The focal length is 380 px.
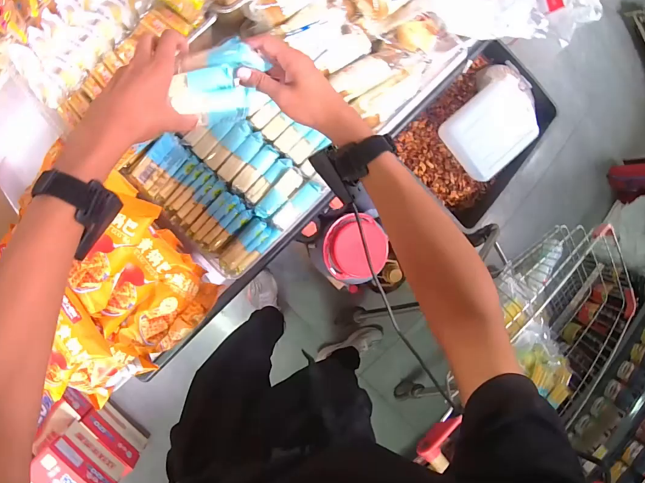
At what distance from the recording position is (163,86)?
0.978 feet

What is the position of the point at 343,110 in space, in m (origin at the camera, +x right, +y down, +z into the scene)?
(0.024, -0.138, 0.380)

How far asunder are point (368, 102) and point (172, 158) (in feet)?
1.043

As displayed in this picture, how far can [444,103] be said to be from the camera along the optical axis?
1.069 metres

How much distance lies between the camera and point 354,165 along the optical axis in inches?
14.63

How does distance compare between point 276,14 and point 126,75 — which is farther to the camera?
point 276,14

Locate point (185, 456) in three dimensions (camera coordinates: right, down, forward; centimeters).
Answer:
(-17.4, 28.7, 41.5)

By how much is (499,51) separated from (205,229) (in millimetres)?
1112

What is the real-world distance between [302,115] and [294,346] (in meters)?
1.235

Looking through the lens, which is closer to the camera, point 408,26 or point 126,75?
point 126,75

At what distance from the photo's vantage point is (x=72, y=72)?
449 mm

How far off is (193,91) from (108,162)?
0.448 ft

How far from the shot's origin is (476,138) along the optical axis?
3.188 ft

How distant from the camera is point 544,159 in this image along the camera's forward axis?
5.686 feet

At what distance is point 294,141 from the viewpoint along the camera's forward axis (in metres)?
0.559

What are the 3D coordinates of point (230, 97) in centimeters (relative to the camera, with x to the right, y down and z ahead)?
(-9.0, -14.8, 35.5)

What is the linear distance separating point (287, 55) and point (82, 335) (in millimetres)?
365

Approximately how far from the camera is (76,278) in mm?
343

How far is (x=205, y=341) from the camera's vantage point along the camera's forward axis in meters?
1.400

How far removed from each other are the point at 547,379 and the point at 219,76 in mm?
979
